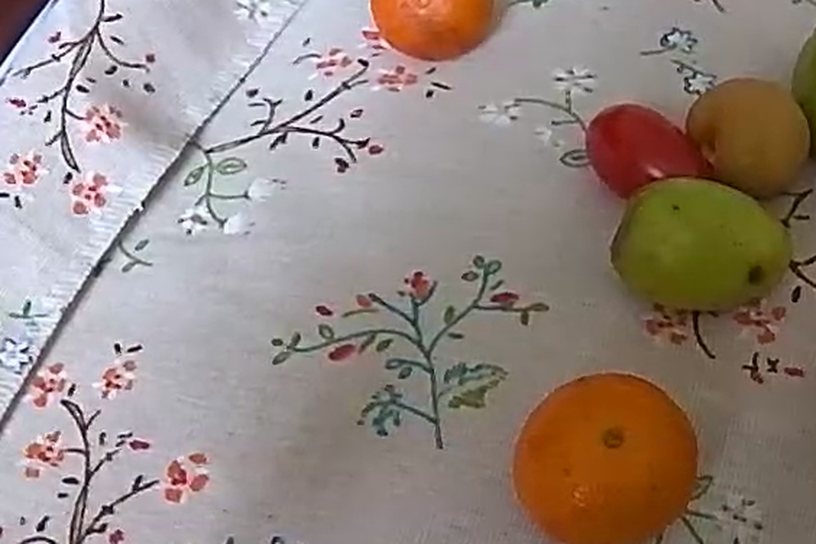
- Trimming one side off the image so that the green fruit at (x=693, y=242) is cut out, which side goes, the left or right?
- Right.
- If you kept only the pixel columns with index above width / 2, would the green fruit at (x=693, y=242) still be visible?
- Yes.
